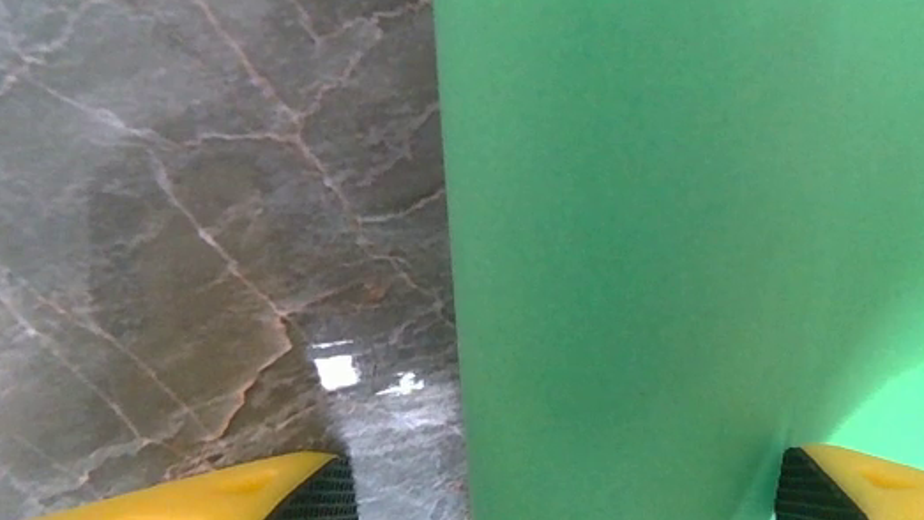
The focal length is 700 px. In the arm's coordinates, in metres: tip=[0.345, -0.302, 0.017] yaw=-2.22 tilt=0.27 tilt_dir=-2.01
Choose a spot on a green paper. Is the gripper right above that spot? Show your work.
Green paper: pixel (760, 38)
Spot straight below the gripper: (557, 463)
Offset right in the image ≈ 0.025 m
Offset up in the image ≈ 0.055 m
Image right, in the arm's axes = (cos(yaw), sin(yaw)) = (cos(-2.22), sin(-2.22)) = (-0.605, -0.797)
Image up, in the arm's axes = (-sin(yaw), cos(yaw)) = (0.797, -0.605)
Move = offset right * image right + offset up * image up = 0.025 * (-0.605, -0.797) + 0.055 * (0.797, -0.605) = (0.029, -0.053) m
Goal = tip + move = (0.345, -0.302) + (0.029, -0.053) = (0.374, -0.355) m
Length of the move = sqrt(0.029^2 + (-0.053)^2) = 0.060 m
Lined up (within 0.02 m)? 0.060 >= 0.02, so no
